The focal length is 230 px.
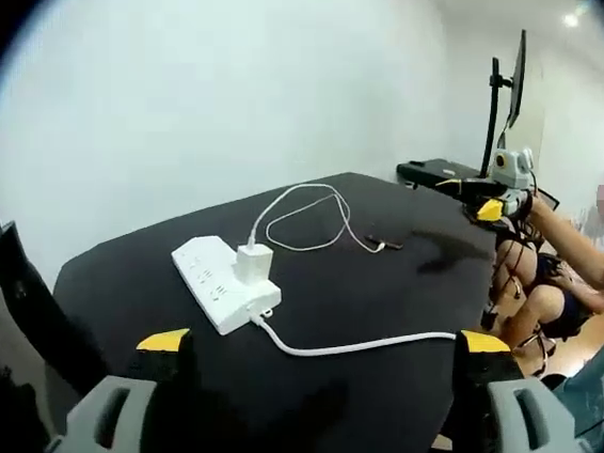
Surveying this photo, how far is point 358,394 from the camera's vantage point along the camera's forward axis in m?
0.180

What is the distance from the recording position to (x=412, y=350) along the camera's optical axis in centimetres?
22.2

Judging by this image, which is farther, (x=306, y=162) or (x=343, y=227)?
(x=306, y=162)

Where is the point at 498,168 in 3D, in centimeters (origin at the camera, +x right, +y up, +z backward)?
(34.7, 10.9, -27.7)

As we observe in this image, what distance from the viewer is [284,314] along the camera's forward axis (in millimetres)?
288

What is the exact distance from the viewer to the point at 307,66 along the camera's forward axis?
0.664 m

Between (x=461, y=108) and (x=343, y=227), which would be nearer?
(x=343, y=227)

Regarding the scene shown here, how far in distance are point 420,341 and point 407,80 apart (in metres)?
1.480

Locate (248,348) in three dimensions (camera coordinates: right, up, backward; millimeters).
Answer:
(-67, -144, -235)

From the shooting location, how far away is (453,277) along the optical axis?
1.135 ft

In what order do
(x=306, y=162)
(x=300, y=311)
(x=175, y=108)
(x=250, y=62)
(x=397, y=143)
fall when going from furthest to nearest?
1. (x=397, y=143)
2. (x=306, y=162)
3. (x=250, y=62)
4. (x=175, y=108)
5. (x=300, y=311)

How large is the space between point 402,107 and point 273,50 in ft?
3.162

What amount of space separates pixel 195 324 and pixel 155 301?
0.093 meters

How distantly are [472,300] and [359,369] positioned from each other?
240 mm

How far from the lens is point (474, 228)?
54.0cm

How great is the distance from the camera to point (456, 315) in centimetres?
26.4

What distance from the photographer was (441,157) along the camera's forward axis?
1.994m

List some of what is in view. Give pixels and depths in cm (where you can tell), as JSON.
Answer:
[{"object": "charger", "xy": [254, 264], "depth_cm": 28.5}, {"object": "charging cable", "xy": [306, 211]}, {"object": "black table", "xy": [401, 298], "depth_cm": 31.0}, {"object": "power strip", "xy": [222, 282], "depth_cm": 29.0}]
